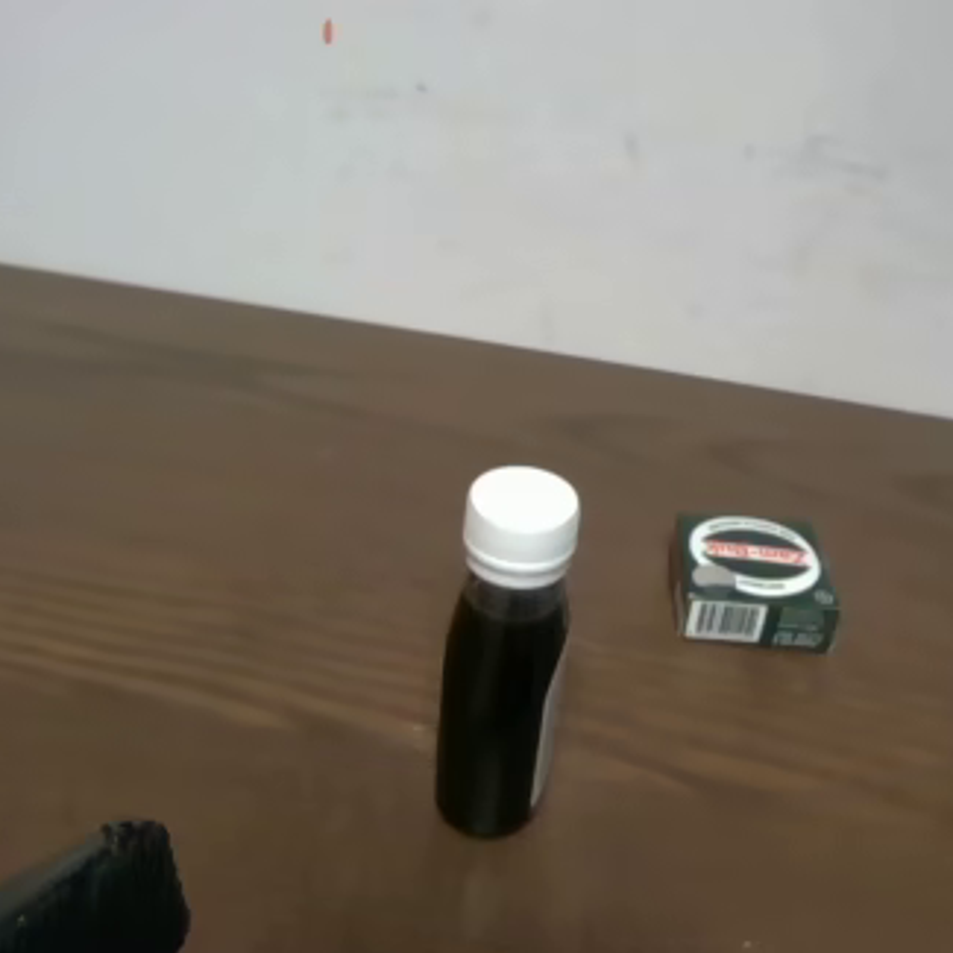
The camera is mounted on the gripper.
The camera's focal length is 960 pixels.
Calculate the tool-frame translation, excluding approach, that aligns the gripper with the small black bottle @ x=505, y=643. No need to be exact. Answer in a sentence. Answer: Shift 27 millimetres left and 69 millimetres down.
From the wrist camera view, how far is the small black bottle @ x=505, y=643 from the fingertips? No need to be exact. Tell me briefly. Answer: My estimate: 164 millimetres.
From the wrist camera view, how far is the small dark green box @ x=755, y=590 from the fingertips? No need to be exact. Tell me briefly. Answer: My estimate: 290 millimetres.
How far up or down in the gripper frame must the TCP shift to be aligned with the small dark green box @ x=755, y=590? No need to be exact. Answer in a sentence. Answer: It's 116 millimetres down in the gripper's frame.
